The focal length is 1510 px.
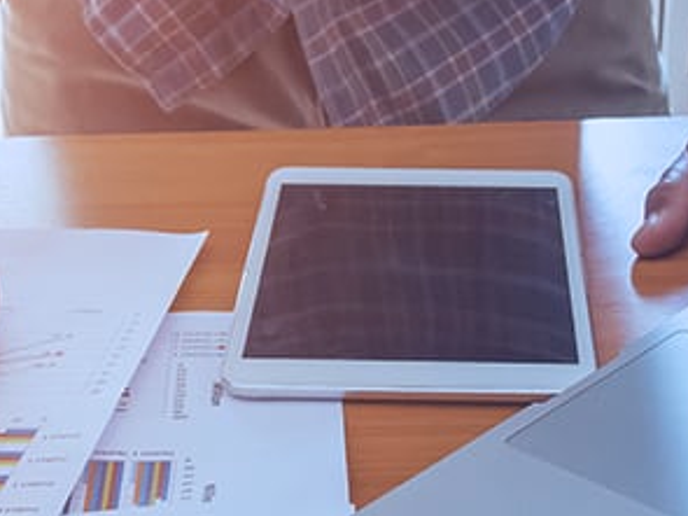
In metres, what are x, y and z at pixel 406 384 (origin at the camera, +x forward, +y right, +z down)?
(0.59, 0.02, 0.05)

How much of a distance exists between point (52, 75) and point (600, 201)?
1.44ft

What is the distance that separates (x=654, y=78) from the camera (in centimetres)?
112

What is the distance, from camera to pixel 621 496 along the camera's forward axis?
1.60 feet

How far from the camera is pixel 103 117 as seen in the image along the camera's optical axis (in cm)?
104

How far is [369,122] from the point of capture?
100cm

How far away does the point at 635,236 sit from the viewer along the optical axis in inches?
28.3

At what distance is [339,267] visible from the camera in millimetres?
693

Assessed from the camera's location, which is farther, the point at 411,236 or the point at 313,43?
the point at 313,43

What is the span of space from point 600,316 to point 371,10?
0.37 meters

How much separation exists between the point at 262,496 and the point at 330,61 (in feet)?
1.64

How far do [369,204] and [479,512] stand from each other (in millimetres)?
310

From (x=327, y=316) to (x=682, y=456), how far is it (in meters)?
0.19

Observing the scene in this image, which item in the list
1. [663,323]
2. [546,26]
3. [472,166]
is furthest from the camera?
[546,26]

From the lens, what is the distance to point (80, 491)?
53cm

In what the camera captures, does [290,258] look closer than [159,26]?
Yes

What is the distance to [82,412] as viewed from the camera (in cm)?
58

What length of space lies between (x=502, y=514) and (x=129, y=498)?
134mm

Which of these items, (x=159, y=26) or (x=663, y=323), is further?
(x=159, y=26)

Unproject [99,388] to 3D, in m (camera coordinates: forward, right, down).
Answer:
(0.60, -0.10, 0.05)

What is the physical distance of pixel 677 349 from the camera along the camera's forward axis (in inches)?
23.3

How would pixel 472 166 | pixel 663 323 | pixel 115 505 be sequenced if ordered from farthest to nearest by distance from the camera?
pixel 472 166
pixel 663 323
pixel 115 505

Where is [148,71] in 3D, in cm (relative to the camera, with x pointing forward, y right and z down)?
(99, -13, -12)
